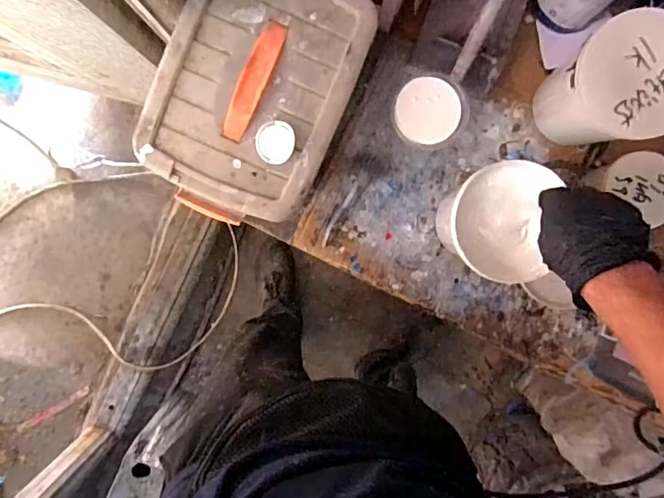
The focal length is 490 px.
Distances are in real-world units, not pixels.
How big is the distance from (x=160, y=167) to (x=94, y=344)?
1009 mm

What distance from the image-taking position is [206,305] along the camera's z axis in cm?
135.2

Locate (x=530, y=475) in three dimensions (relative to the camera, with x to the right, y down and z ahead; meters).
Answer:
(0.425, 0.485, 1.072)

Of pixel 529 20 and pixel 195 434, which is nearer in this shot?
pixel 195 434

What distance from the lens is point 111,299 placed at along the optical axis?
1373 mm

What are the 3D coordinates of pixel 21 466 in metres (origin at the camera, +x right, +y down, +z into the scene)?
(-0.858, 0.597, 1.363)

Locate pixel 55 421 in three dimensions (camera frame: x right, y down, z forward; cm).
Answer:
(-76.2, 47.3, 135.7)

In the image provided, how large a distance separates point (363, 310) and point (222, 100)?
0.879 m

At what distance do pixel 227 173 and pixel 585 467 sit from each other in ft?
2.955

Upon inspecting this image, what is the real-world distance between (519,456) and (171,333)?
89.2 centimetres

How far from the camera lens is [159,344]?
1250 millimetres

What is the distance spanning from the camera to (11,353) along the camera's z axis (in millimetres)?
1347

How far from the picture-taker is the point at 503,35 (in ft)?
2.234

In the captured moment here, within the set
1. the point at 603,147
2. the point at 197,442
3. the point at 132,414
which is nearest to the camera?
the point at 197,442

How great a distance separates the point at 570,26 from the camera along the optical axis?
68.9cm

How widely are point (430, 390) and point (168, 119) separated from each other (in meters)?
1.025

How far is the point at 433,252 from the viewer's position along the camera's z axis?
71.0cm

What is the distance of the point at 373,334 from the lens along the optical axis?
1331mm

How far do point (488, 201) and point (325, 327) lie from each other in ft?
2.728

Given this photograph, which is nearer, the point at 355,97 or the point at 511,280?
the point at 511,280

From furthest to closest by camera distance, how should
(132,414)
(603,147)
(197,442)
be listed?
(132,414), (603,147), (197,442)

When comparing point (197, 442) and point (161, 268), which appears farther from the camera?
point (161, 268)

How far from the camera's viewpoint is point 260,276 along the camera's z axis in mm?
1322
